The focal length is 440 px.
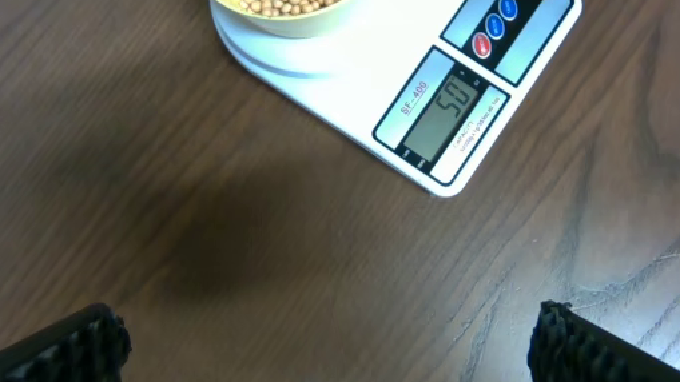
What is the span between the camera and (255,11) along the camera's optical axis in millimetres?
245

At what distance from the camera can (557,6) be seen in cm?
25.9

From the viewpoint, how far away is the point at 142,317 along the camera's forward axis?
0.28 m

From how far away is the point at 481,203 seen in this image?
26.1 cm

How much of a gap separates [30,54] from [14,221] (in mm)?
127

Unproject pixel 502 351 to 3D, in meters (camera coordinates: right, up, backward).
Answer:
(0.092, -0.091, -0.247)

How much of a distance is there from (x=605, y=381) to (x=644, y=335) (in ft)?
0.68

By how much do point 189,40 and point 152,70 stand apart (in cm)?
3.3

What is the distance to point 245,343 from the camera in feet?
0.87

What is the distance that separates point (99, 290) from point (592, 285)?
30.3 cm

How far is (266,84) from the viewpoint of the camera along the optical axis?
291 mm

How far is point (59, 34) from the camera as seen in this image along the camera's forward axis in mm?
319

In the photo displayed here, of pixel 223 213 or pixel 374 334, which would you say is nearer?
pixel 374 334

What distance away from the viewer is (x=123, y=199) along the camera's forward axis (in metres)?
0.29

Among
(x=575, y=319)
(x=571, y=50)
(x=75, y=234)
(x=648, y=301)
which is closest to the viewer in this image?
(x=575, y=319)

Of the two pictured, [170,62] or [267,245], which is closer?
[267,245]

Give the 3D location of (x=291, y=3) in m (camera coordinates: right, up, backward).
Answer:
(-0.027, 0.106, -0.241)

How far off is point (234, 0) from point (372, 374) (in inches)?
9.00

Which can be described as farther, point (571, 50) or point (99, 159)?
point (99, 159)

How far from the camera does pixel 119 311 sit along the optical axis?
279 mm

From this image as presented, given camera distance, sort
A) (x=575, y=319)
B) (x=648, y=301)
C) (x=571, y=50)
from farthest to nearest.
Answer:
(x=571, y=50) > (x=648, y=301) > (x=575, y=319)

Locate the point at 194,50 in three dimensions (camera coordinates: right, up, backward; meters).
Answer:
(-0.103, 0.100, -0.302)

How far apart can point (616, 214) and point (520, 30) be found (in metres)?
0.12
